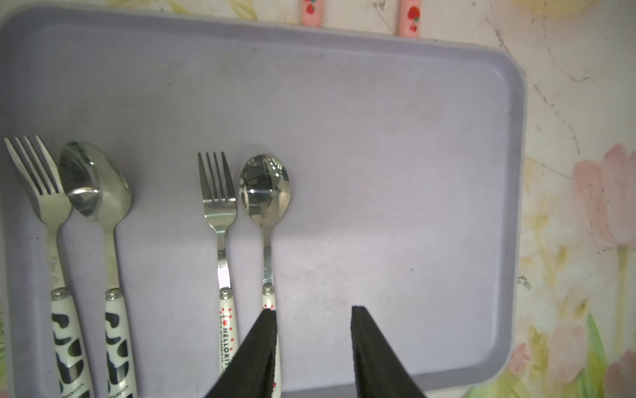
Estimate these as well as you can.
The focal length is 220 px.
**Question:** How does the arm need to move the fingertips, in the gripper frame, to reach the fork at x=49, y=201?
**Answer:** Left: 0.177 m, up: 0.017 m, forward: 0.069 m

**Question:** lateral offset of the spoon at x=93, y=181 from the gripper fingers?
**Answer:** Left: 0.138 m

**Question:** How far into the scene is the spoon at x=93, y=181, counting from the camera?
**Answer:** Around 0.139 m

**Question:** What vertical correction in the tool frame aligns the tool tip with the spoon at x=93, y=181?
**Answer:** Up: 0.032 m

